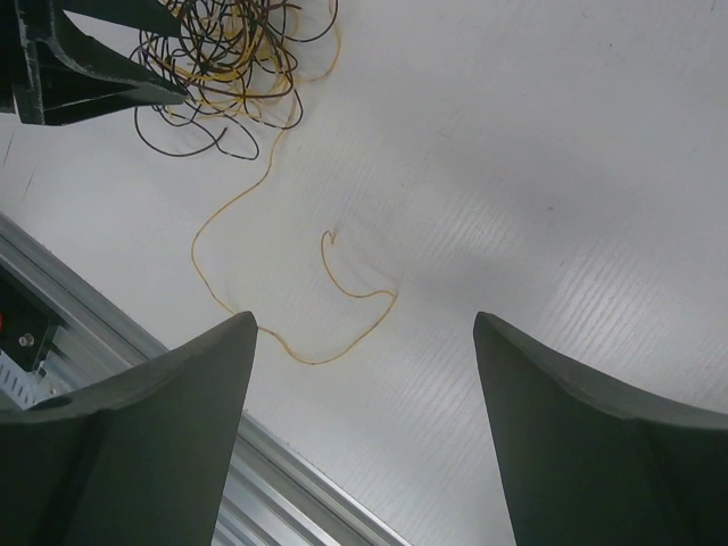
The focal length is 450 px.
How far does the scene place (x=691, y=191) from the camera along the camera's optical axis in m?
0.276

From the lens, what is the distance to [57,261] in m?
0.438

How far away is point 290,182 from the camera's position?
1.165ft

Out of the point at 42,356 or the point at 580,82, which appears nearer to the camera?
the point at 580,82

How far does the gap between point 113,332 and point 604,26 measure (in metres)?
0.471

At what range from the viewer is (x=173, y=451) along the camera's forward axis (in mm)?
89

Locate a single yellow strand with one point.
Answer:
(394, 298)

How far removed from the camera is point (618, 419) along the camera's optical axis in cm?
6.6

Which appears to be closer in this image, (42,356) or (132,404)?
(132,404)

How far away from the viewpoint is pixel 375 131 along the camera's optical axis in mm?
332

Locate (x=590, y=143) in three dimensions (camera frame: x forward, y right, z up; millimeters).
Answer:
(291, 148, 86)

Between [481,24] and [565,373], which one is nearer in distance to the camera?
[565,373]

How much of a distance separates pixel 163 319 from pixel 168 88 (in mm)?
214

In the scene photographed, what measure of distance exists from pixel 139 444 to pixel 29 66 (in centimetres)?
20.5

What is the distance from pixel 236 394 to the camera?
5.15 inches

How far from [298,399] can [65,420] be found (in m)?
0.314

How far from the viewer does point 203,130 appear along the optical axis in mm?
375

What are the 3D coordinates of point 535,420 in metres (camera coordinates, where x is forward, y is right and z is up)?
(0.097, 0.037, -0.032)
